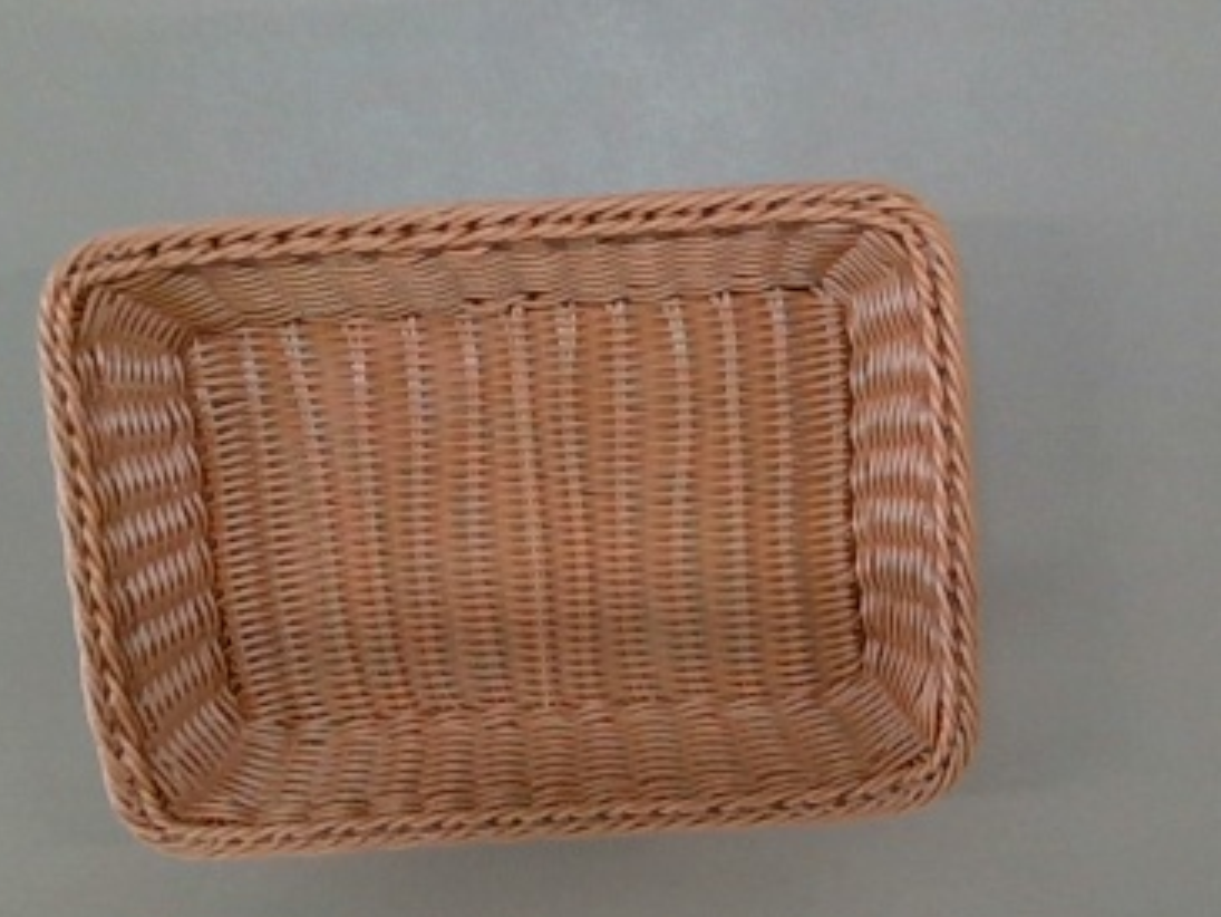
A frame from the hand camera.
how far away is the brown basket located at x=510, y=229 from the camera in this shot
47.7 cm.

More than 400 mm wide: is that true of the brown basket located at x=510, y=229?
No.

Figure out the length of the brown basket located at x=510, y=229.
34.1 cm.

